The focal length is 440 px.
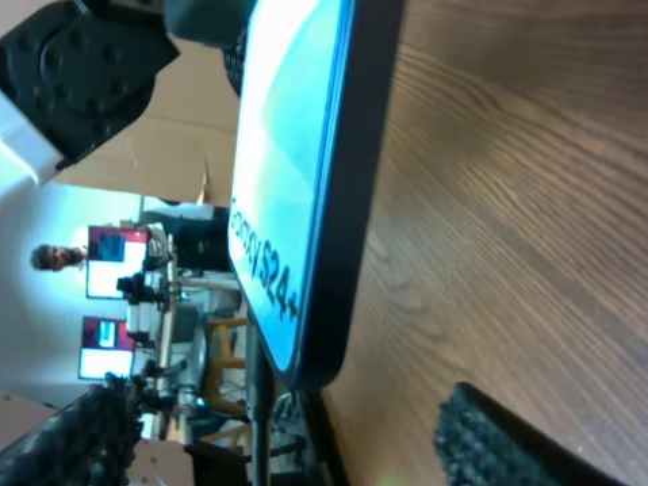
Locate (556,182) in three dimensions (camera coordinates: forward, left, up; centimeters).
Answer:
(24.5, -12.6, 3.3)

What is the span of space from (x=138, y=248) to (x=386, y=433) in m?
3.085

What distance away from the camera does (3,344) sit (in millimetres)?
3337

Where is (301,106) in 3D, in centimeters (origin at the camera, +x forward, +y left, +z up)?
(6.6, 0.4, 2.1)

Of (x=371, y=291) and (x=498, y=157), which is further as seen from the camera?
(x=371, y=291)

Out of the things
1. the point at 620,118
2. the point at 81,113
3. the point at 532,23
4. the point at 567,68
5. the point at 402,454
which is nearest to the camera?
the point at 81,113

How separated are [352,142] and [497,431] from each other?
0.054 m

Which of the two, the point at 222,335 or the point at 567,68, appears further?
the point at 222,335

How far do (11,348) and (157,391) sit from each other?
2.335 meters

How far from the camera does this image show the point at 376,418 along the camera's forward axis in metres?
0.388

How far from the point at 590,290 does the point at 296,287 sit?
209 mm

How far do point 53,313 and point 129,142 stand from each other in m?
3.300

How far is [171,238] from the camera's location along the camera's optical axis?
314.2 cm

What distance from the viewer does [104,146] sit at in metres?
0.733

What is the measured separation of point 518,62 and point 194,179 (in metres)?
0.631

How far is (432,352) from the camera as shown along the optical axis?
32.8cm

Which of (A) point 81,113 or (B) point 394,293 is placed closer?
(A) point 81,113

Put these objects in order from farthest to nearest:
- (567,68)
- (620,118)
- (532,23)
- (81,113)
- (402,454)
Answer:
(402,454)
(532,23)
(567,68)
(620,118)
(81,113)

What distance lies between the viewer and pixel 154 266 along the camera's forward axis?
2.772 metres

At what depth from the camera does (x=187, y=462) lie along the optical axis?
0.359 m

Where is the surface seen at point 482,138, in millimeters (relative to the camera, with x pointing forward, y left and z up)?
(301, -106, 70)

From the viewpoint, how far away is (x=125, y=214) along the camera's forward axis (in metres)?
3.409

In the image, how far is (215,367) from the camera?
215.6cm
